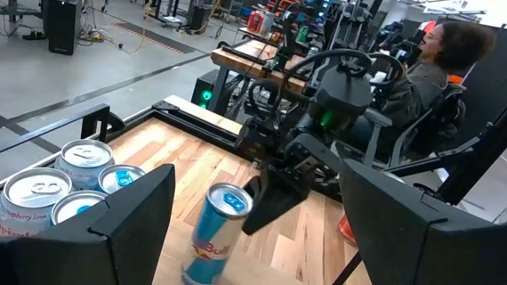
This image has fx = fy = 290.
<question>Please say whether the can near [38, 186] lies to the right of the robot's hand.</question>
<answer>No.</answer>
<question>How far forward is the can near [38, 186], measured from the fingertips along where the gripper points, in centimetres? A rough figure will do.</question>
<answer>14 cm.</answer>
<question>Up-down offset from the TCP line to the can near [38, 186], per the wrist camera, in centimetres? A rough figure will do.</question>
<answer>Down: 9 cm.</answer>
